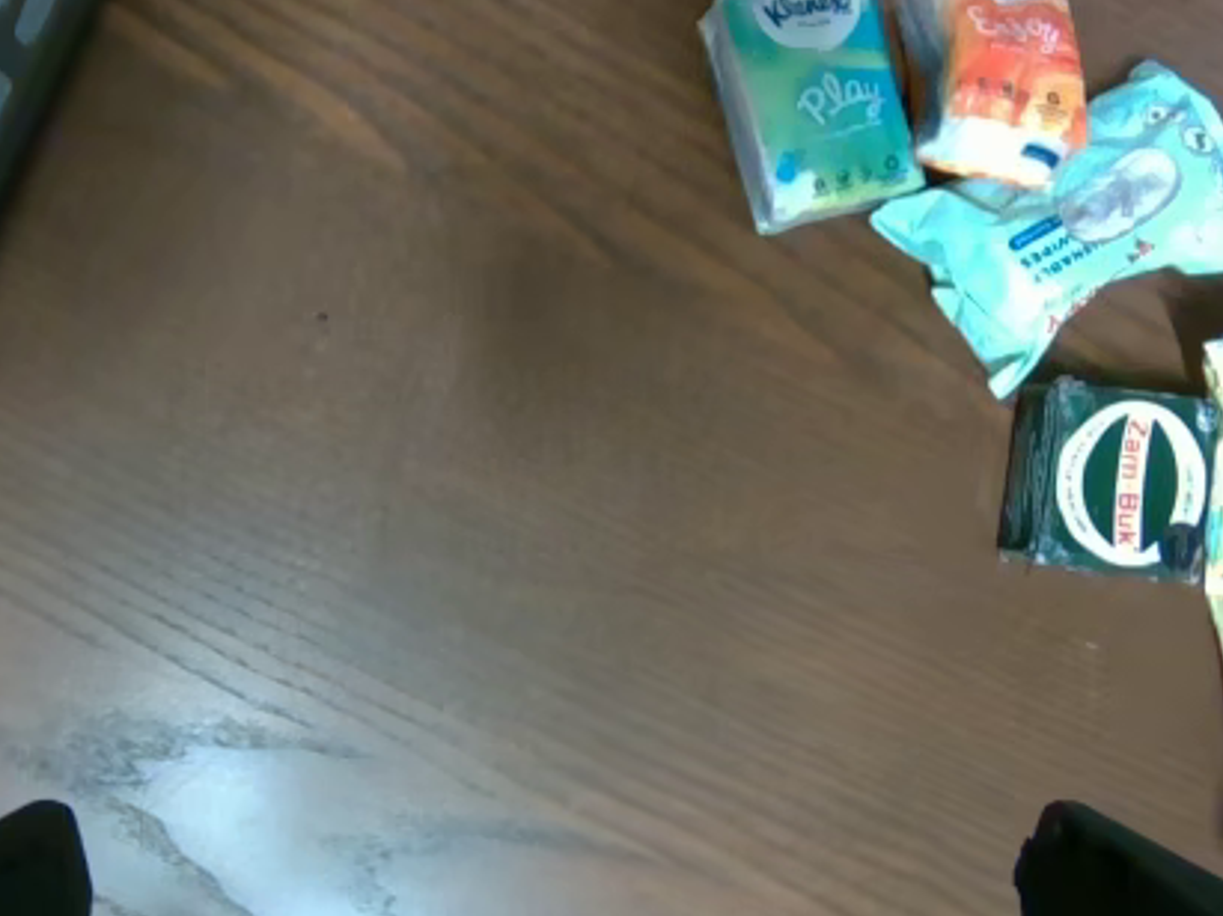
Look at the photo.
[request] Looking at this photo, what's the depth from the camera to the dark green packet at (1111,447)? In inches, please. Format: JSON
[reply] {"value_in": 12.7}
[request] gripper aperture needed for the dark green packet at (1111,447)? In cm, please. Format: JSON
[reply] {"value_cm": 6.3}
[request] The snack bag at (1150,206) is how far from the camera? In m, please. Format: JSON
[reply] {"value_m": 0.305}
